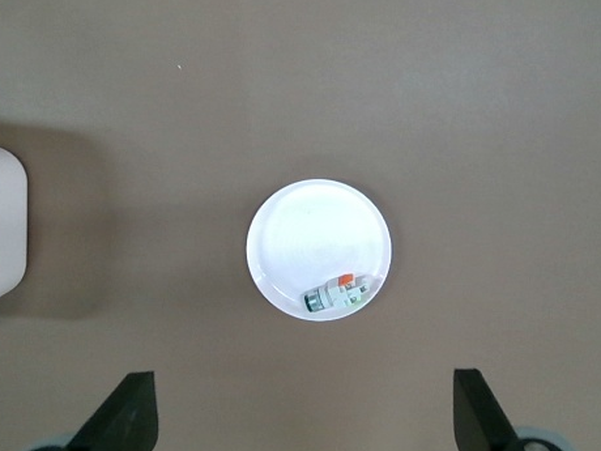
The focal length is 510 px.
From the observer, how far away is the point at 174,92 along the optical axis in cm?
64.6

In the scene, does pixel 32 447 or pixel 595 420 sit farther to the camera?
pixel 32 447

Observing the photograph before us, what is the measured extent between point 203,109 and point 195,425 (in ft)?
1.421

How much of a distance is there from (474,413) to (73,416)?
2.449 feet

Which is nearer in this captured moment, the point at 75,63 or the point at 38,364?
the point at 75,63

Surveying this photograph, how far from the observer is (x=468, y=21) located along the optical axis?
0.593m

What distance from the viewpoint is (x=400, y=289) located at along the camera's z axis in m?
0.664

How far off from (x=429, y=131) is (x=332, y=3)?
7.83 inches

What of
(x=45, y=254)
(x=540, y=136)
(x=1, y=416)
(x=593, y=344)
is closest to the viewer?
(x=540, y=136)

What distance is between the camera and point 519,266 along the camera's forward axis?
642 millimetres

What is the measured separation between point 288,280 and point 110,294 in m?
0.242

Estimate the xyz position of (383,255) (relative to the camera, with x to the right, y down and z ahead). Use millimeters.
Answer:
(107, 38, 649)

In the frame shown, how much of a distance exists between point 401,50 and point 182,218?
355 mm

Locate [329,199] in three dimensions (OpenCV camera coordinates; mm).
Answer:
(38, -34, 648)

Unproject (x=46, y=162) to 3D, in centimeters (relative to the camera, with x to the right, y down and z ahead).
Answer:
(-33.1, -8.3, 68.0)

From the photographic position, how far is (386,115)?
2.050 feet

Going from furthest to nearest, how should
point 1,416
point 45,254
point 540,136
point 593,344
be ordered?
point 1,416 → point 45,254 → point 593,344 → point 540,136

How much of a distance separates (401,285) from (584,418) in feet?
1.028

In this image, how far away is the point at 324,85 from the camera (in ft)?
2.053

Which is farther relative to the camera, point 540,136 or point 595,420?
point 595,420

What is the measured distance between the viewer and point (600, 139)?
60.2 centimetres

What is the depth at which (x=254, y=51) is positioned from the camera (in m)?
0.627

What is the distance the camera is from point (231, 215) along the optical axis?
2.192 ft
